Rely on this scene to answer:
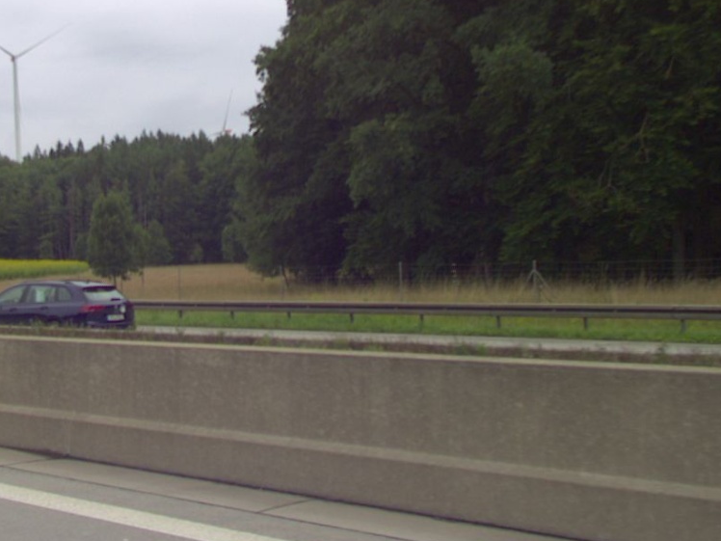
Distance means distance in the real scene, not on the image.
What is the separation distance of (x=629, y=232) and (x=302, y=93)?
22.9m

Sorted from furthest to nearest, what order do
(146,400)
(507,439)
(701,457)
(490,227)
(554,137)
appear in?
1. (490,227)
2. (554,137)
3. (146,400)
4. (507,439)
5. (701,457)

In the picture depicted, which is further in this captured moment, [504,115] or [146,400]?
[504,115]

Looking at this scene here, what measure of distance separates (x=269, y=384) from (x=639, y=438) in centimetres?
244

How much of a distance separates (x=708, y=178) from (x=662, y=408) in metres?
41.3

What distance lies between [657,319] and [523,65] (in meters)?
20.4

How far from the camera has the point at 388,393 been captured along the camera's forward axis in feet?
21.5

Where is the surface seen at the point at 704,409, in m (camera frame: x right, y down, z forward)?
(1.76, 0.72, 5.72)

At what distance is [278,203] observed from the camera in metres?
66.6

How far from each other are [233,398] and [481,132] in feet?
150

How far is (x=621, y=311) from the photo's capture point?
23675 mm

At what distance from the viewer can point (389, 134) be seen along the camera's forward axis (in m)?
46.2

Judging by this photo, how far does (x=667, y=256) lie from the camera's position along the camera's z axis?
5361 centimetres

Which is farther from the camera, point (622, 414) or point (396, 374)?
point (396, 374)

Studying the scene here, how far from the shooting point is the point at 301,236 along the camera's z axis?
74.9 meters

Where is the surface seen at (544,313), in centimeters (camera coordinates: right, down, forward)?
(413, 100, 2442)

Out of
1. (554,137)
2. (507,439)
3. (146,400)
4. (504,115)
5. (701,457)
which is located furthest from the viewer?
(504,115)

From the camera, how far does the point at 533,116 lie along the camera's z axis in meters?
45.8

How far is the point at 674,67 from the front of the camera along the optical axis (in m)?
44.3

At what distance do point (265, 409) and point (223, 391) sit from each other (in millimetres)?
393

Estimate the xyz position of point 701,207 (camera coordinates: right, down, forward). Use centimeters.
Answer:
(1500, -279, 4912)

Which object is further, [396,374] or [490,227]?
[490,227]

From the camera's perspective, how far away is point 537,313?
24.5 metres
